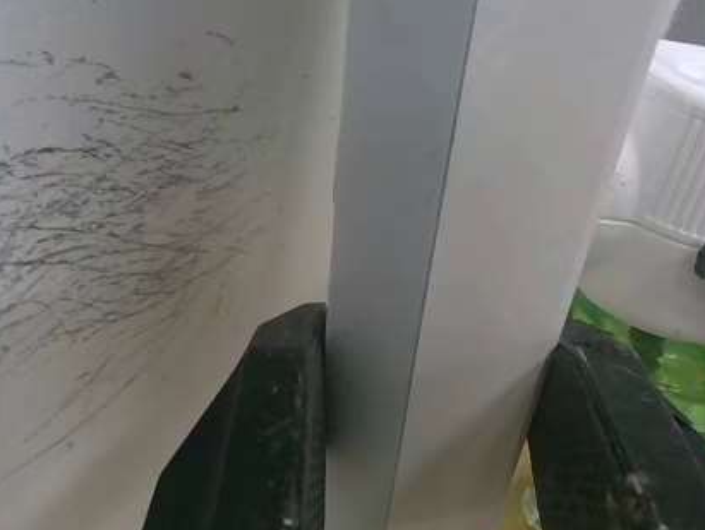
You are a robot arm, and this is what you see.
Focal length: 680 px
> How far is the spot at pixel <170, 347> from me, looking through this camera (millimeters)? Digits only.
171
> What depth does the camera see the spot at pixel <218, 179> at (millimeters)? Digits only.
159
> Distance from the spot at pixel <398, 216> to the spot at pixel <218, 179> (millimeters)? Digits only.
98
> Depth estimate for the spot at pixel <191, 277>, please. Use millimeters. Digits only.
167
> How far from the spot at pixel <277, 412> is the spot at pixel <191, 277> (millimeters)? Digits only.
104
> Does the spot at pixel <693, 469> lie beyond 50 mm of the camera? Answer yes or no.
Yes.
